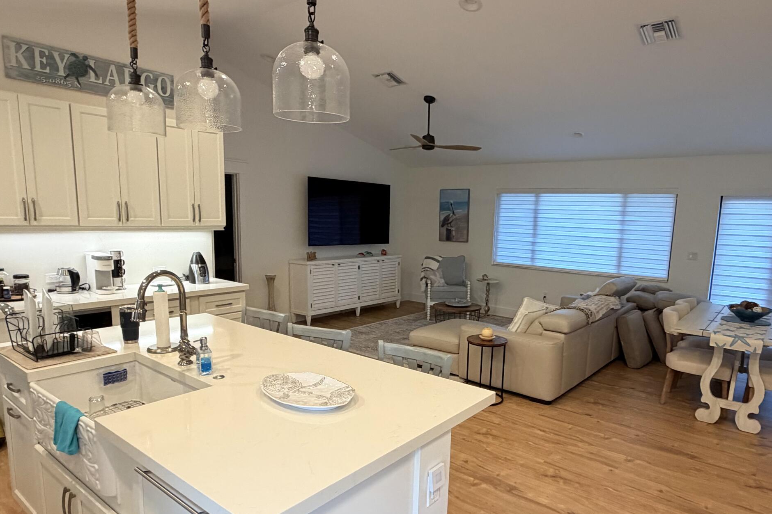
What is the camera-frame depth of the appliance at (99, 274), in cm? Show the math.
Edge pixels: (98, 251), (100, 293)
Physical size parallel to the image plane ≈ 34.9 cm
Size in the image = sqrt((100 - 98)^2 + (293 - 251)^2) = 42 px
Focal length ≈ 500 px
Distance from the camera = focal length * physical size / size in the image = 500 * 34.9 / 42 = 415.5 cm
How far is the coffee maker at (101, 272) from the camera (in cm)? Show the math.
Edge pixels: (98, 251), (100, 293)
Physical size parallel to the image plane ≈ 34.8 cm
Size in the image = sqrt((100 - 98)^2 + (293 - 251)^2) = 42 px
Distance from the camera = focal length * physical size / size in the image = 500 * 34.8 / 42 = 414.3 cm
